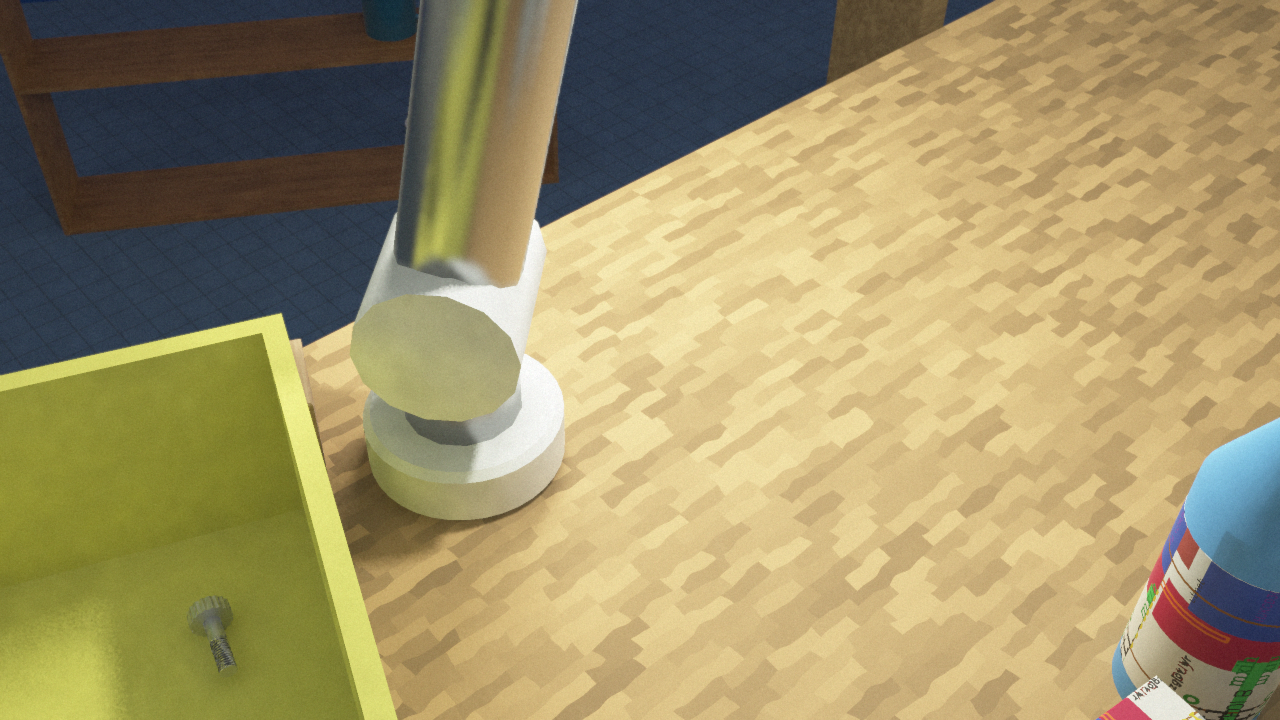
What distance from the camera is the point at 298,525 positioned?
0.634 metres

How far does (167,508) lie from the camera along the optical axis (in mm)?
608

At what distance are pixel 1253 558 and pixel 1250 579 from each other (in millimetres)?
11

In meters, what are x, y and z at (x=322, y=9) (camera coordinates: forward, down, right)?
(2.886, -0.786, -0.712)

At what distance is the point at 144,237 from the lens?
89.09 inches

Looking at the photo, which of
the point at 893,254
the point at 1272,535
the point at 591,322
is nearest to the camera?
the point at 1272,535

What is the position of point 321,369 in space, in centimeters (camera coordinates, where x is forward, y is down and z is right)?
(72.1, 0.5, -17.9)

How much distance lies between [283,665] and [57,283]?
1810 mm

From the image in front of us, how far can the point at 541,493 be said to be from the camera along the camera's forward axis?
0.657 meters

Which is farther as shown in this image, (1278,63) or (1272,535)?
(1278,63)

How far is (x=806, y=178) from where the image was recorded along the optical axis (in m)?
0.868

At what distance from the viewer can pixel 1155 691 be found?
49.0 cm

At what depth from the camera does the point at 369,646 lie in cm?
44.5

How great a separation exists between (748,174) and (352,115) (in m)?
1.852

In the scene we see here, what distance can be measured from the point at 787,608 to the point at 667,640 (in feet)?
0.197

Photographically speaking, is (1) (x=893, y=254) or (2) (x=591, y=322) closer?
(2) (x=591, y=322)

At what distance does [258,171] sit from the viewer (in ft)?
7.887

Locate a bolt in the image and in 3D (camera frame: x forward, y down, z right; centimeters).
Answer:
(214,626), at (57.3, 11.9, -19.0)
